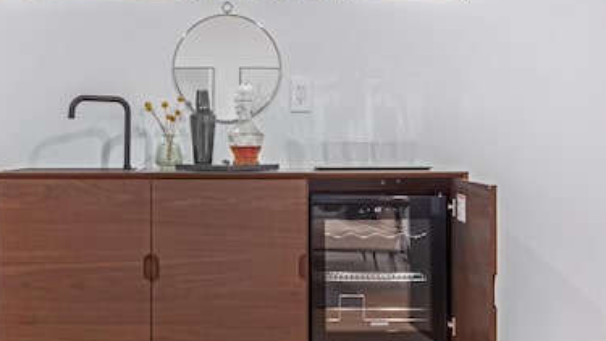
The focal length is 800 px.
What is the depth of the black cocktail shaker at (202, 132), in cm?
256.2
